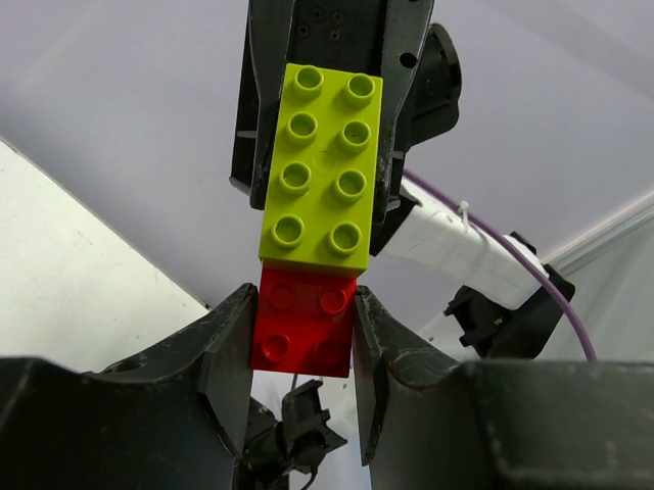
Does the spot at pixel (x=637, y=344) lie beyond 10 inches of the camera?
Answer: Yes
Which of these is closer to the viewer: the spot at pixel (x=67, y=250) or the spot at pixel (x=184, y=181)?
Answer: The spot at pixel (x=67, y=250)
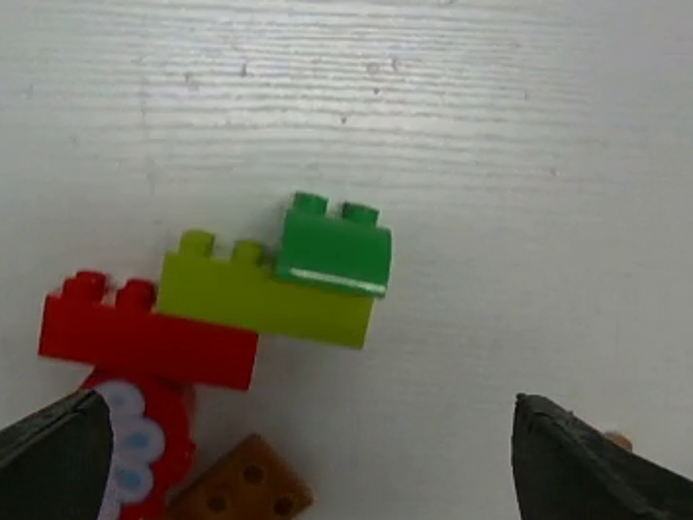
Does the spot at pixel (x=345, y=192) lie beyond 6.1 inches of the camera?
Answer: Yes
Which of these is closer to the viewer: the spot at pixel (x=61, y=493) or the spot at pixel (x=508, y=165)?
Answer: The spot at pixel (x=61, y=493)
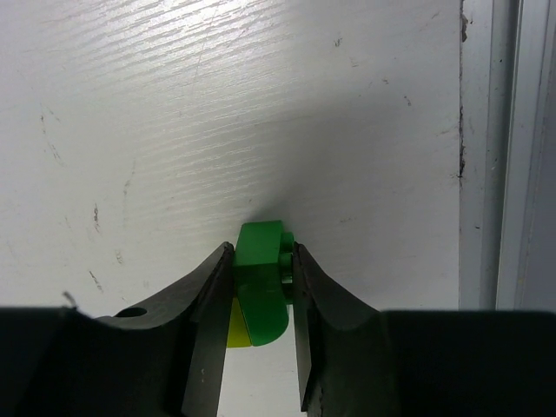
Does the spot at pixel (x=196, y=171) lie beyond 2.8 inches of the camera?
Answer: Yes
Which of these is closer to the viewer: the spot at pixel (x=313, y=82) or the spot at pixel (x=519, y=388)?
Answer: The spot at pixel (x=519, y=388)
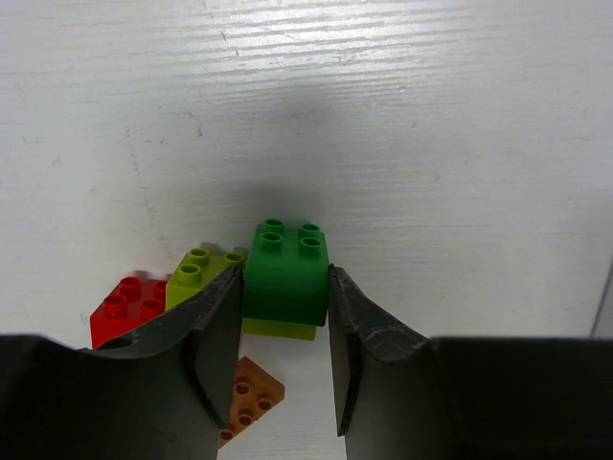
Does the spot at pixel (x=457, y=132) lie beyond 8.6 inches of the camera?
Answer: No
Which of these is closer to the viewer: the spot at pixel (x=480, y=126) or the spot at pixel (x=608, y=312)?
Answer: The spot at pixel (x=480, y=126)
